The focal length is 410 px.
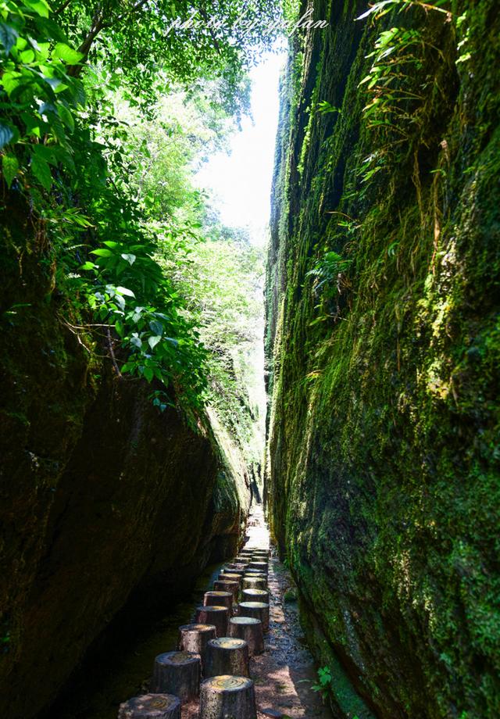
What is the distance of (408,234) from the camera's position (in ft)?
9.30

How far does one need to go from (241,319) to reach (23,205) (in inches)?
473

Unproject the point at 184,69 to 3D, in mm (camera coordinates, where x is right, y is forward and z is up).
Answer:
(-1057, 6672, 4689)

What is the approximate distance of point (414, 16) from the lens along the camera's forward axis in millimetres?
2945

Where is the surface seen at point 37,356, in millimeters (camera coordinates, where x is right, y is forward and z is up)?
(-1230, 2379, 16)

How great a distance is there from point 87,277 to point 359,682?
12.3ft

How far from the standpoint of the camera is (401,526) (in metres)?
2.18

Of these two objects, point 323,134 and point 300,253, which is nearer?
point 323,134

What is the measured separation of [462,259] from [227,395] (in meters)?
13.0

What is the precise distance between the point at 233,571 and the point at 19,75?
9.59 m

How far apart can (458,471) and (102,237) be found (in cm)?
361

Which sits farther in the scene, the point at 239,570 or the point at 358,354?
the point at 239,570

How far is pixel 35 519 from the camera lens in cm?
239

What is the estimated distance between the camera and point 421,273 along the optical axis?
2410 millimetres

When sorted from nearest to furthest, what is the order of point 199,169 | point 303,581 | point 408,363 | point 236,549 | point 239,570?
1. point 408,363
2. point 303,581
3. point 239,570
4. point 236,549
5. point 199,169

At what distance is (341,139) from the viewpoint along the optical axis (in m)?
5.33

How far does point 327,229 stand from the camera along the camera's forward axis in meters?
5.75

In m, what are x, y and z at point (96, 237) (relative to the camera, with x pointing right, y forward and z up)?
(-1.54, 4.14, 1.23)

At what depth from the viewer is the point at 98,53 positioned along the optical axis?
5215mm

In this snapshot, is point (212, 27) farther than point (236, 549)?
No

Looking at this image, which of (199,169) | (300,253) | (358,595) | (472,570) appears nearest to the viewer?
(472,570)

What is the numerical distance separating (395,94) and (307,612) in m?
5.81

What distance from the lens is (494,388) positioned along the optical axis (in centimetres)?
157
